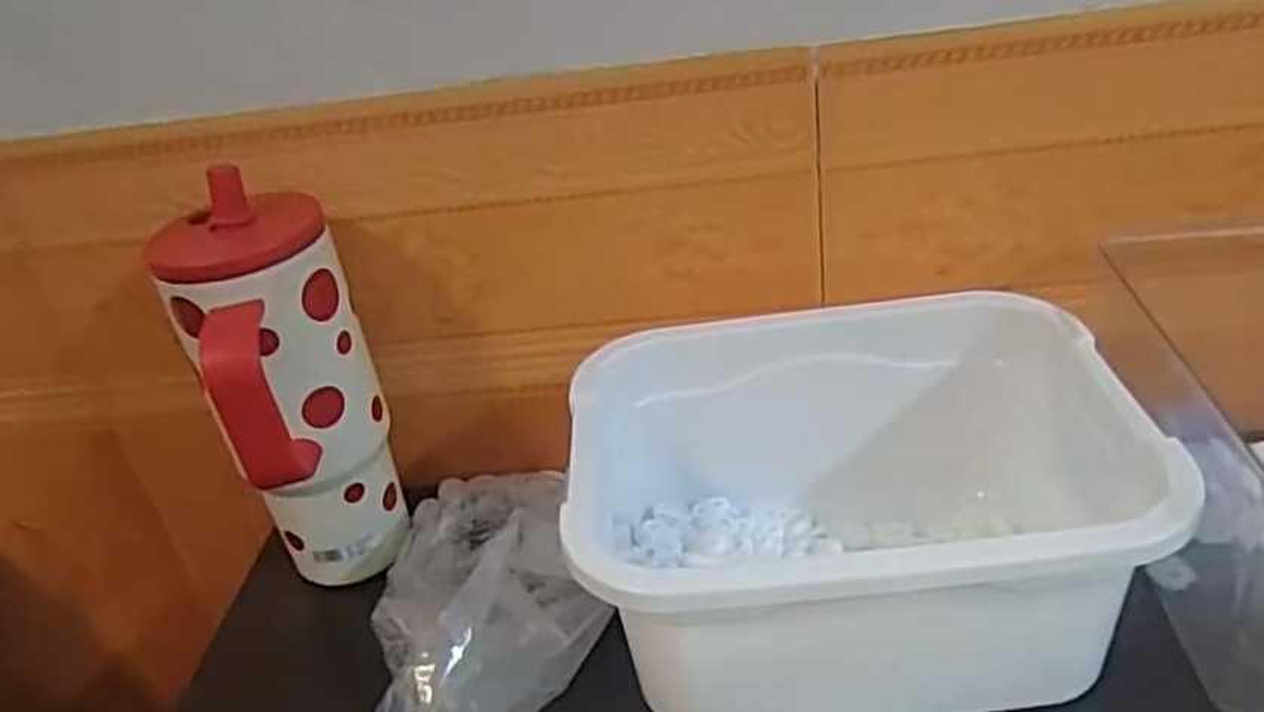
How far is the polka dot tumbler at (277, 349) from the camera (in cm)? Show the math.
Edges: (208, 169), (383, 570)
True size ~ 22.8 cm
Size in pixels = sqrt((383 - 208)**2 + (570 - 169)**2) = 438 px
Focal length ~ 940 px
Distance from the camera = focal length * true size / size in pixels = 940 * 22.8 / 438 = 48.9 cm
